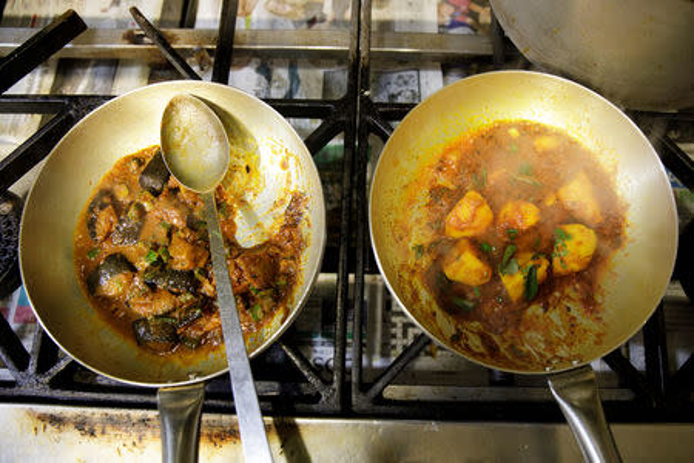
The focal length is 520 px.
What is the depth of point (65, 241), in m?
0.416
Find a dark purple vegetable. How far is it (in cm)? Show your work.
Location: (97, 209)
Endpoints: (90, 236), (107, 190)
Span in the image = sqrt((107 - 90)**2 + (236 - 190)**2) = 49 px
Real span ~ 4.1 cm
Distance from the camera = focal length * real span / span in the image = 520 * 4.1 / 49 = 43.5 cm
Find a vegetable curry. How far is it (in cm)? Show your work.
Location: (515, 238)
Endpoints: (503, 121), (531, 361)
Span in the image = sqrt((531 - 503)**2 + (361 - 121)**2) = 242 px
Real span ~ 19.1 cm
Distance from the camera = focal length * real span / span in the image = 520 * 19.1 / 242 = 41.0 cm
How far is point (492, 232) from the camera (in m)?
0.410
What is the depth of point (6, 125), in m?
0.527
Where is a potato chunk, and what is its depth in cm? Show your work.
Location: (580, 199)
Endpoints: (571, 181), (596, 224)
Span in the image = sqrt((596 - 571)**2 + (224 - 181)**2) = 50 px
Real span ~ 4.1 cm
Distance from the camera = focal length * real span / span in the image = 520 * 4.1 / 50 = 42.6 cm
